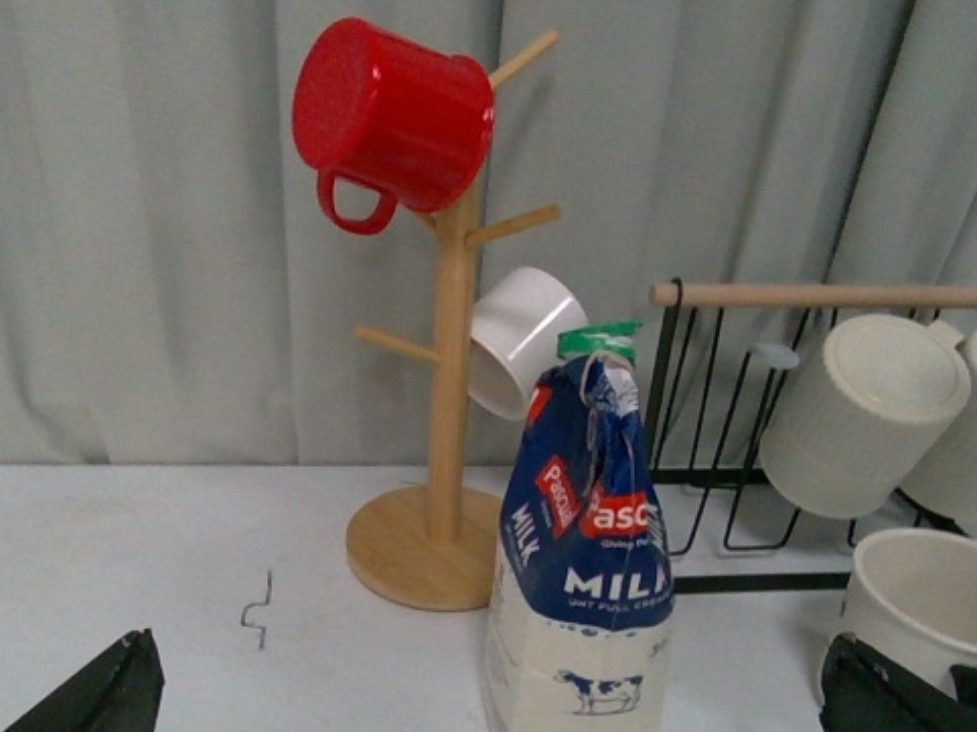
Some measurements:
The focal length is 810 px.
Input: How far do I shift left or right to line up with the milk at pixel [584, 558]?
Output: 0.061 m to the right
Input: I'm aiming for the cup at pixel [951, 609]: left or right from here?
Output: right
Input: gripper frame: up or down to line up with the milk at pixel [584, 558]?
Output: down
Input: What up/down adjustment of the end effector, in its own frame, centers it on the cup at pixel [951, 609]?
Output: 0.207 m down
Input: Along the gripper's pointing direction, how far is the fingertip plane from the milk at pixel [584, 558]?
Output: 0.173 m
